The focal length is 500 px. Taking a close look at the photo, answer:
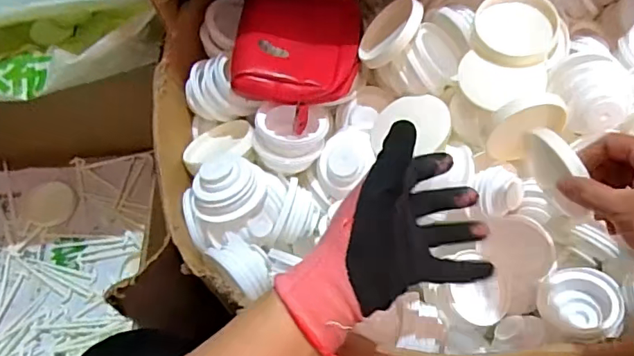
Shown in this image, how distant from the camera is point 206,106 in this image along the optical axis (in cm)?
54.9

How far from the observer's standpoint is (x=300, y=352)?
0.310 meters

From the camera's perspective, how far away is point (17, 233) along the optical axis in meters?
0.881

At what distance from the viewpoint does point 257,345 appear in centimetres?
30.8

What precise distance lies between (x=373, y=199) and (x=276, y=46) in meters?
0.261

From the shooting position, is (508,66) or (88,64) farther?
(88,64)

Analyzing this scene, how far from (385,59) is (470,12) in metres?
0.096

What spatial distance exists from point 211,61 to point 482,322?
389 millimetres

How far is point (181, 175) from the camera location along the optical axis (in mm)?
517

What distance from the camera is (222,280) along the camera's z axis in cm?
42.7

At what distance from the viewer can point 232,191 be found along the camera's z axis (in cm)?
47.4

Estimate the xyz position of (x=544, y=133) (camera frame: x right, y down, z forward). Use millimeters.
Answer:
(178, -35, 382)

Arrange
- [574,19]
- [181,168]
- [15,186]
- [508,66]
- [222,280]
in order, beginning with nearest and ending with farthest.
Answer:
[222,280] → [508,66] → [181,168] → [574,19] → [15,186]

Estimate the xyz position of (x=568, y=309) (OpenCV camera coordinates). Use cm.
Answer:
(25.6, 13.3, 49.8)

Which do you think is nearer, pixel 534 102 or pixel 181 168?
pixel 534 102

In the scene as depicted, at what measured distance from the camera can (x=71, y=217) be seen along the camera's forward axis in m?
0.890

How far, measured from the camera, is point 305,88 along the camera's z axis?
1.634ft

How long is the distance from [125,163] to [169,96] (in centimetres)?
39.9

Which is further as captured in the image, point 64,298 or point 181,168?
point 64,298

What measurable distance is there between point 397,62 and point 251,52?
5.90 inches

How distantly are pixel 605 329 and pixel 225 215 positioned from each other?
37.2 centimetres

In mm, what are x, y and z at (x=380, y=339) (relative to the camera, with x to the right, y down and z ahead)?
(56, 142, 439)

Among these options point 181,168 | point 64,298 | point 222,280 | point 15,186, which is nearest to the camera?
point 222,280
